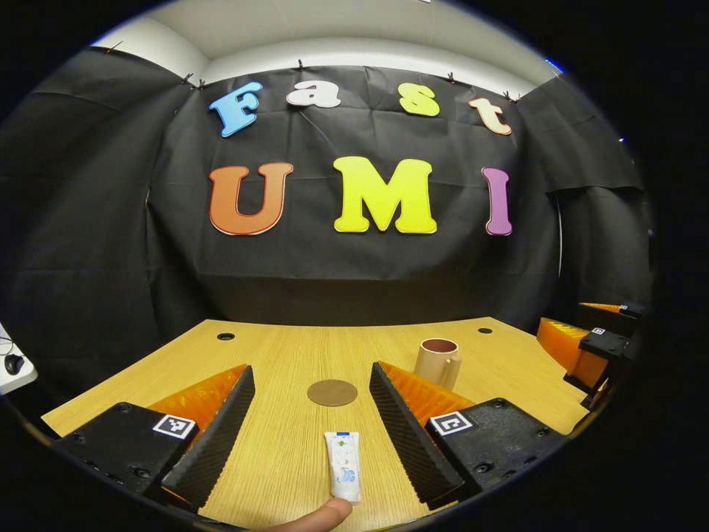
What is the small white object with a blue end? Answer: A small squeeze tube
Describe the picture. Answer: A gripper's view of a wooden table with a mug, a round coaster and a small white tube, in front of a black curtain with colourful letters on it.
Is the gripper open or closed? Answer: The gripper is open.
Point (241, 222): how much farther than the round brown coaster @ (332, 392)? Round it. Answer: About 32 cm
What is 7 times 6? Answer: Seven times six is 42.
